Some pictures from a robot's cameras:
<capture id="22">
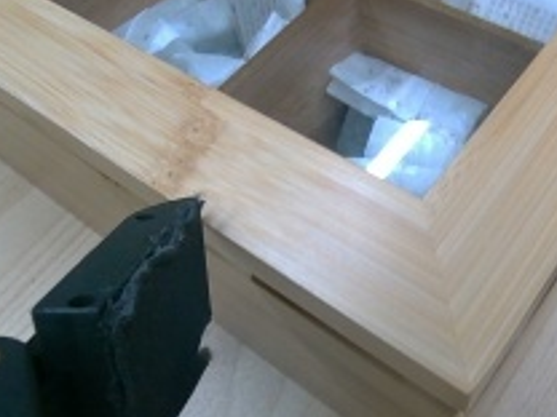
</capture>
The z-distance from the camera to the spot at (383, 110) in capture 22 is 16 cm.
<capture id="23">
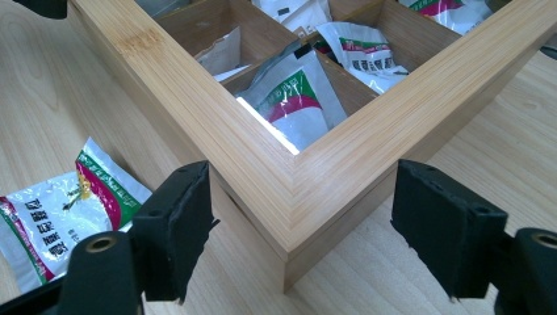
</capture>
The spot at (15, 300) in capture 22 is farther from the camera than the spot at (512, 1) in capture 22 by 4 cm.
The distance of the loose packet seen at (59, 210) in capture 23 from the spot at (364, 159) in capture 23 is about 19 cm.
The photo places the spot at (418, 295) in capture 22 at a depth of 9 cm.
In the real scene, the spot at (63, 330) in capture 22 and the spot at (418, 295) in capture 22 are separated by 5 cm, point to point.
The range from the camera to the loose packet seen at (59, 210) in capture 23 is 18 cm.
